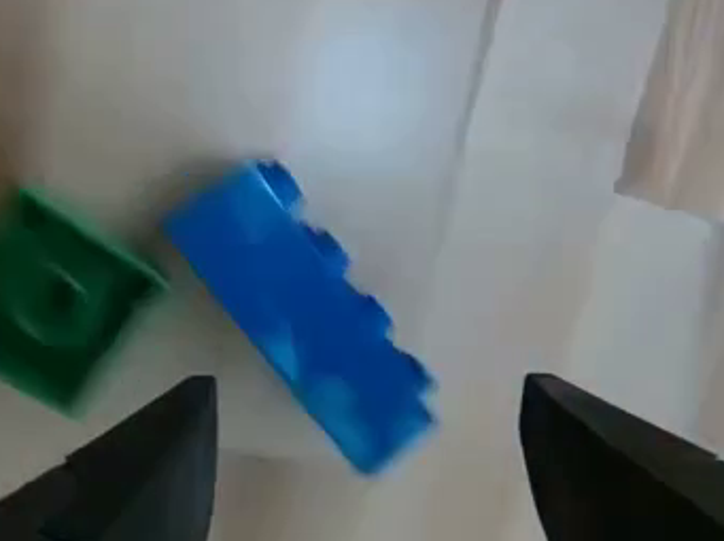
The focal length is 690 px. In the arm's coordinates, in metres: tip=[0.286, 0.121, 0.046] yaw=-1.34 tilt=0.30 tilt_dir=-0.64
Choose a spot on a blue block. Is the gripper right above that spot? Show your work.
Blue block: at (302, 353)
Spot straight below the gripper: (333, 368)
Gap right in the image: about -0.006 m
Gap up in the image: about 0.002 m
Image right, in the arm's axes = (cos(yaw), sin(yaw)) = (cos(-1.34), sin(-1.34)) = (0.229, -0.973)
Image up, in the arm's axes = (-sin(yaw), cos(yaw)) = (0.973, 0.229)
Move = gap right * image right + gap up * image up = -0.006 * (0.229, -0.973) + 0.002 * (0.973, 0.229) = (0.001, 0.006) m
New position = tip + move = (0.286, 0.121) + (0.001, 0.006) = (0.287, 0.127) m
Length of the move = sqrt(0.001^2 + 0.006^2) = 0.006 m
Lined up (within 0.02 m)? 0.006 < 0.02, so yes
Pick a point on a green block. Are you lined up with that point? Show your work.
Green block: at (47, 302)
Spot straight below the gripper: (333, 368)
Gap right in the image: about -0.051 m
Gap up in the image: about 0.013 m
Image right, in the arm's axes = (cos(yaw), sin(yaw)) = (cos(-1.34), sin(-1.34)) = (0.229, -0.973)
Image up, in the arm's axes = (-sin(yaw), cos(yaw)) = (0.973, 0.229)
Move = gap right * image right + gap up * image up = -0.051 * (0.229, -0.973) + 0.013 * (0.973, 0.229) = (0.001, 0.053) m
New position = tip + move = (0.286, 0.121) + (0.001, 0.053) = (0.287, 0.174) m
Length of the move = sqrt(0.001^2 + 0.053^2) = 0.053 m
Lined up (within 0.02 m)? 0.053 >= 0.02, so no
